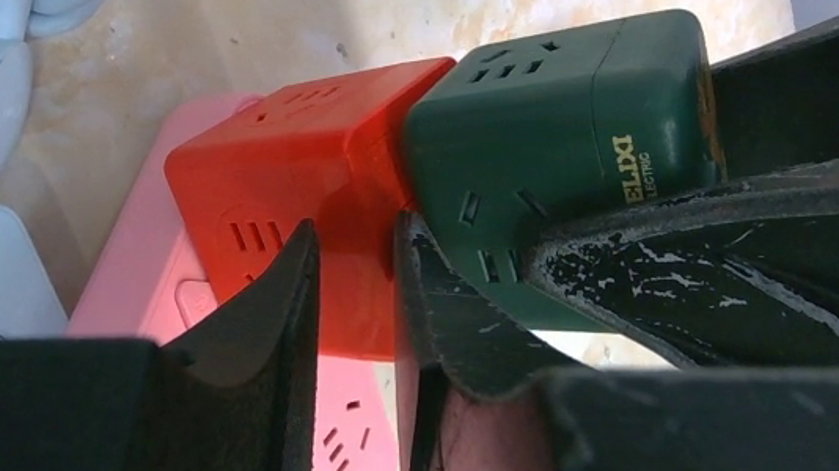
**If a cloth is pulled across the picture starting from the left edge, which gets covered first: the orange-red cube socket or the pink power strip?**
the pink power strip

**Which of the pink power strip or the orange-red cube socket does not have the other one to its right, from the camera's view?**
the orange-red cube socket

